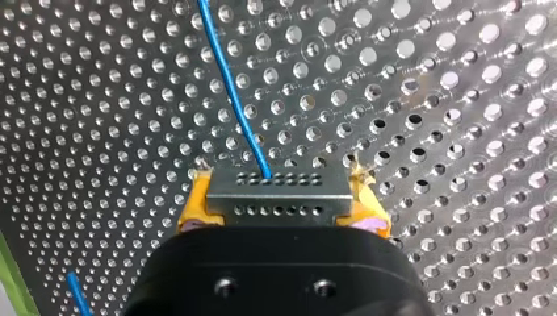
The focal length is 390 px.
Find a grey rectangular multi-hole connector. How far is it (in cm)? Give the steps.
Position in the image: (304, 198)
Opposite edges: (208, 198), (351, 195)
Apparent span = √((351 - 208)² + (198 - 195)²) = 143 px
Physical span ≈ 4.1 cm
Depth = focal length · physical span / apparent span = 390 · 4.1 / 143 = 11.2 cm
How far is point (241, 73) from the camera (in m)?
0.252
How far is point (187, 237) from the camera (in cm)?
8.6
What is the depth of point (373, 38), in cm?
21.6
